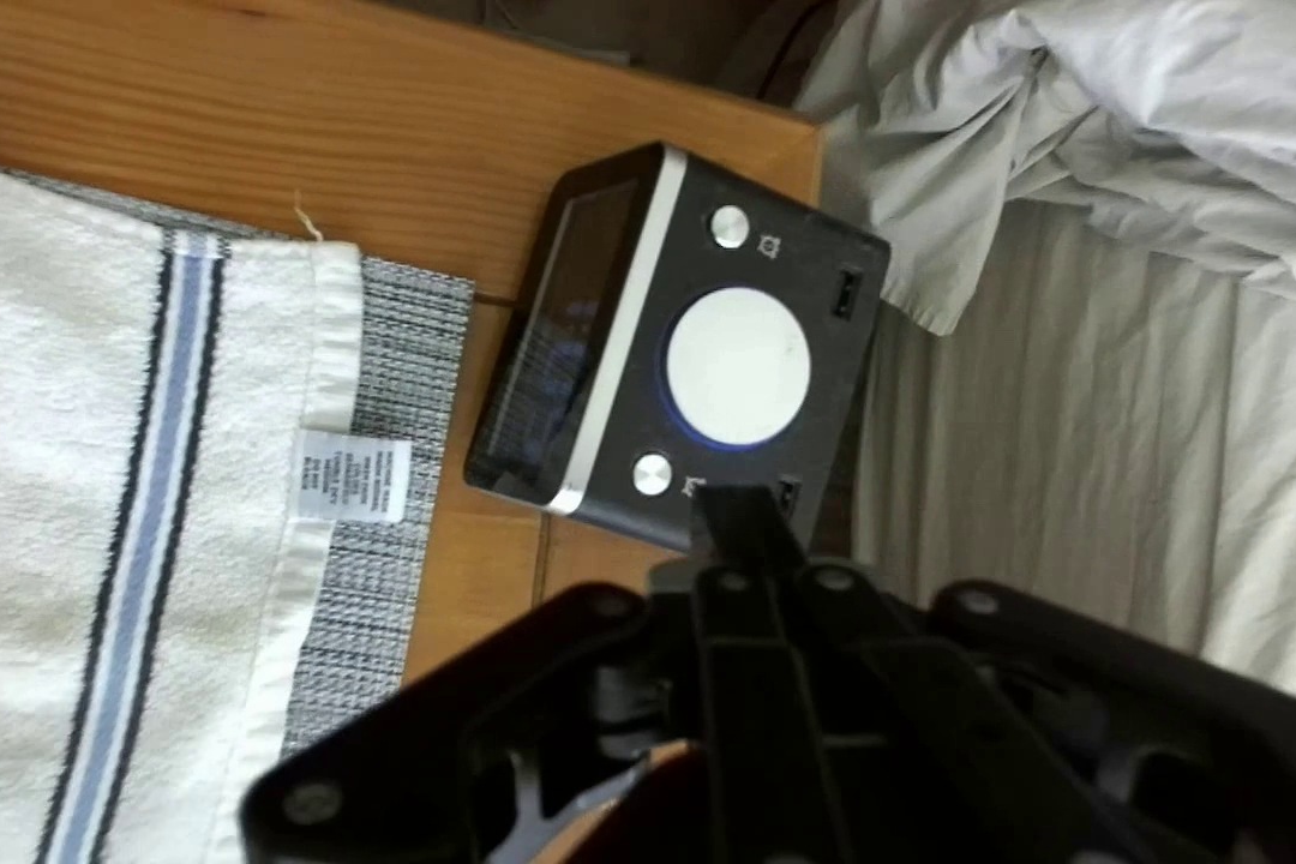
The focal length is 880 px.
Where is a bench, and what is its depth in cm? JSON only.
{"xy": [381, 132], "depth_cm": 25.6}
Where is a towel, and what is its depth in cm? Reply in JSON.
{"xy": [22, 480], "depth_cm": 23.0}
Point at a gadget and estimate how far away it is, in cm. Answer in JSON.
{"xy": [663, 343], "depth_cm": 21.0}
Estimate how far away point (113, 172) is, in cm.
23.7
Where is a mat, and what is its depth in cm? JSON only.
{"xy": [403, 384], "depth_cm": 26.0}
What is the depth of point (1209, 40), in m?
0.372
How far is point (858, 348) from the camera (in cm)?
22.6
